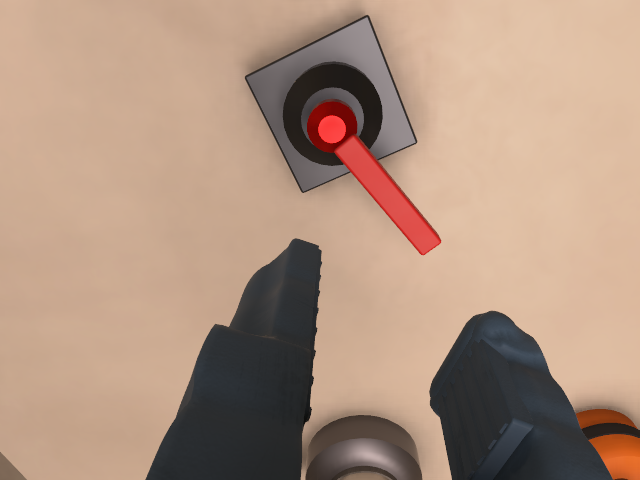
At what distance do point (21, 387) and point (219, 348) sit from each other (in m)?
0.504

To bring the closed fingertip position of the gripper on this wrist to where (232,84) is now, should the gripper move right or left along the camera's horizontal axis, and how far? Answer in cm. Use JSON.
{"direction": "left", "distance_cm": 6.1}

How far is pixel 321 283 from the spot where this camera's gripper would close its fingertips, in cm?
27.7

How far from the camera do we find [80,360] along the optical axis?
0.468 m

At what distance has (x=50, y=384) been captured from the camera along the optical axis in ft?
1.579

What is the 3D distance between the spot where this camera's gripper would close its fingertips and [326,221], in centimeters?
25.5

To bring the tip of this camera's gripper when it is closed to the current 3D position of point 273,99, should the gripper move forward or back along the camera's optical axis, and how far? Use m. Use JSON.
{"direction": "forward", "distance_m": 0.191}

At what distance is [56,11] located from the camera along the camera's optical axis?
0.345 meters

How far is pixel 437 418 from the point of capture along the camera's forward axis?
48.4cm

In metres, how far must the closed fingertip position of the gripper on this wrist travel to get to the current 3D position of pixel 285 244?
0.264

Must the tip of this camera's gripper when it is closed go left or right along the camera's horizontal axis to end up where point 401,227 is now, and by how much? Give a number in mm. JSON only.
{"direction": "right", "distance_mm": 55}

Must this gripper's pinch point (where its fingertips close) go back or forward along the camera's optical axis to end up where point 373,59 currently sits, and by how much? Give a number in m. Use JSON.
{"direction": "forward", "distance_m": 0.179}

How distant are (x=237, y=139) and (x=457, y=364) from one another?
0.930 ft

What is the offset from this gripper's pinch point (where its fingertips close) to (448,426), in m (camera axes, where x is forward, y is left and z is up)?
(-0.018, -0.039, -0.035)

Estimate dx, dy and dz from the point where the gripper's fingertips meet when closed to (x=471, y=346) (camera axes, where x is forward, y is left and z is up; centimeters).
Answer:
(-1.4, -4.6, -1.4)

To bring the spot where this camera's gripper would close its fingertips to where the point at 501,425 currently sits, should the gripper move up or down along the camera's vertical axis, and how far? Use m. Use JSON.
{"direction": "down", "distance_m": 0.025}

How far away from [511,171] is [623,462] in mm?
280

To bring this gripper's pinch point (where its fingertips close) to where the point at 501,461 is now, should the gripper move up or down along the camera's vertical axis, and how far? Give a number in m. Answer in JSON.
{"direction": "down", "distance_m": 0.034}

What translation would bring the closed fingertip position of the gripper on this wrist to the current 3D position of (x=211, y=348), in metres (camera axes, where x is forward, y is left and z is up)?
(-0.065, 0.015, -0.003)

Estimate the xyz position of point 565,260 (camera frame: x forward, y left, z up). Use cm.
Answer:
(41.0, -20.8, -1.7)
